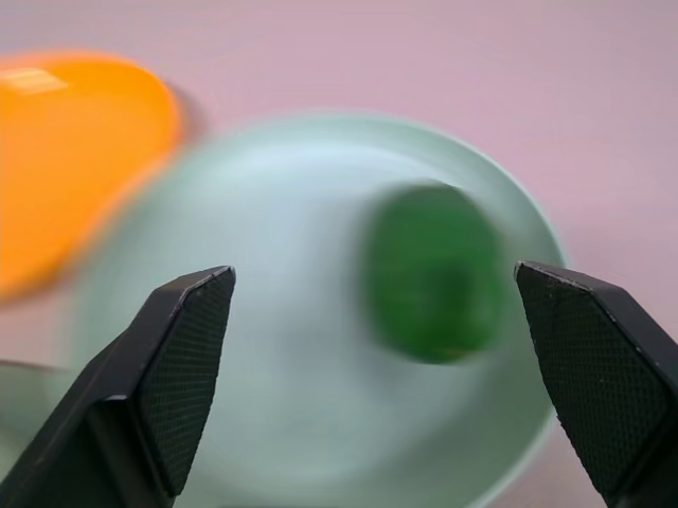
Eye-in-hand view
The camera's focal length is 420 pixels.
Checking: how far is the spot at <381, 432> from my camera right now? approximately 5.7 inches
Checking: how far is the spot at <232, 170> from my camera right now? approximately 8.7 inches
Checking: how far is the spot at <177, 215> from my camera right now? approximately 7.9 inches
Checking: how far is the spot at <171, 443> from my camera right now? approximately 2.6 inches
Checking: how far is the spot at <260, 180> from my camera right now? approximately 8.6 inches
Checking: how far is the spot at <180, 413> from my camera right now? approximately 2.8 inches
